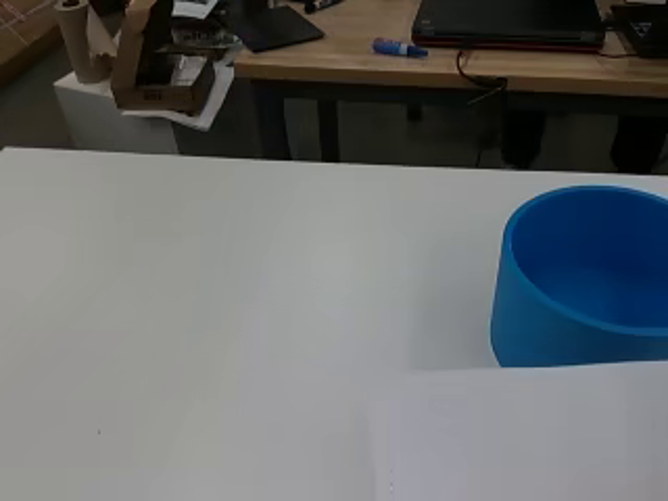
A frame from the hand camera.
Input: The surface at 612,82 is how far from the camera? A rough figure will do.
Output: Approx. 114 centimeters
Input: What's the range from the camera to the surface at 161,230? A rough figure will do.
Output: Approx. 68 centimeters
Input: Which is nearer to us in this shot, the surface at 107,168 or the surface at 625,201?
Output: The surface at 625,201
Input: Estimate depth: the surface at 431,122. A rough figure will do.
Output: Approx. 259 centimeters
